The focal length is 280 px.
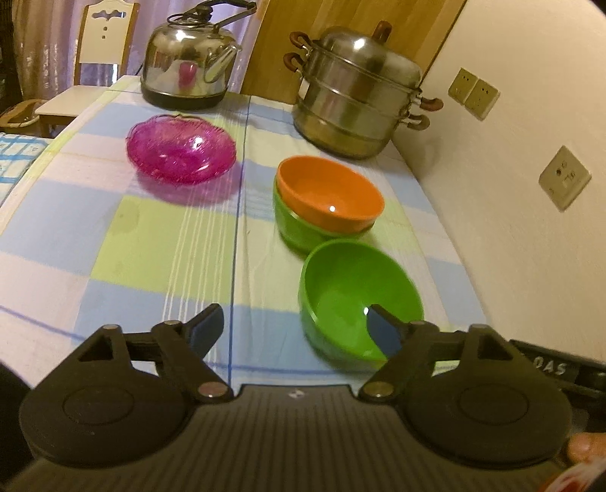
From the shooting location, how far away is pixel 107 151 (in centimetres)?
39.9

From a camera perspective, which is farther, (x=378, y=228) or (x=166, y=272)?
(x=378, y=228)

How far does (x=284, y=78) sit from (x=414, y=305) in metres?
0.685

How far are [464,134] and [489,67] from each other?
0.195 metres

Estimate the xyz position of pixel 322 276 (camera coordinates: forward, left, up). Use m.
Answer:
(0.329, -0.032, -0.044)

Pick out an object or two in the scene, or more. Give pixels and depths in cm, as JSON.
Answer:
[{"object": "orange bowl", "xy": [329, 196], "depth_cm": 43.7}, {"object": "green bowl", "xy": [292, 227], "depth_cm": 34.8}, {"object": "steel kettle", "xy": [189, 68], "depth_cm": 49.0}, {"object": "white chair", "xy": [102, 41], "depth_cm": 98.5}, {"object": "stacked steamer pot", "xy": [356, 94], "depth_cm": 51.6}]

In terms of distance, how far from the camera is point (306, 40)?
0.603 metres

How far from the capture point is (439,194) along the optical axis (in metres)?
0.638

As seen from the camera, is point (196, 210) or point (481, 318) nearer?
point (196, 210)

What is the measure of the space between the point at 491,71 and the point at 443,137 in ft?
0.761

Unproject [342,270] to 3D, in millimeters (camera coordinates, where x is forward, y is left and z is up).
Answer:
(341, -58, -38)

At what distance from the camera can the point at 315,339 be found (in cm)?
27.0

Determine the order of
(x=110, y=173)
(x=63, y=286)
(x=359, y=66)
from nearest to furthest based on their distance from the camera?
1. (x=63, y=286)
2. (x=110, y=173)
3. (x=359, y=66)

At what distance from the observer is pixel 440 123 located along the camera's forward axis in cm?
64.6

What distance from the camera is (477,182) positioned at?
521mm

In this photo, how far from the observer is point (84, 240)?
11.30 inches

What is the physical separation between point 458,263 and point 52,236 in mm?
708

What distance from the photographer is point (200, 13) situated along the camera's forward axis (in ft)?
1.502
